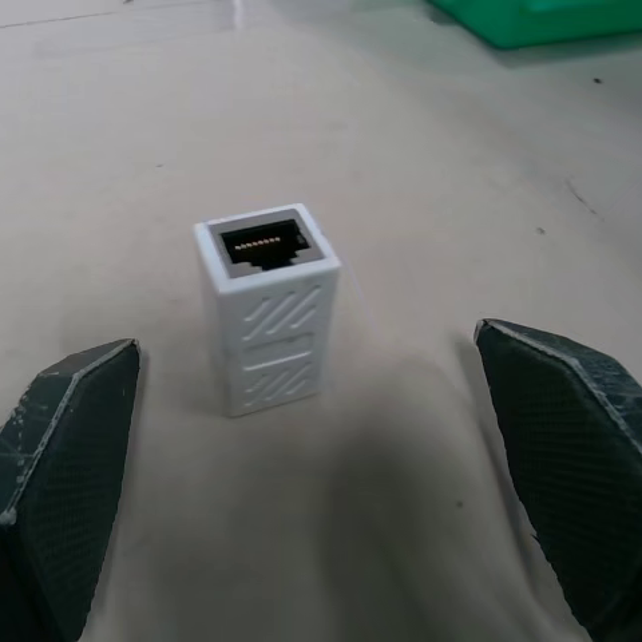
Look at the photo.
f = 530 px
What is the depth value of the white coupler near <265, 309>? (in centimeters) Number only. 8.7
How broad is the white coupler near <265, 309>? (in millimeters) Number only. 20
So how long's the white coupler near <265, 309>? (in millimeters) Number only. 37
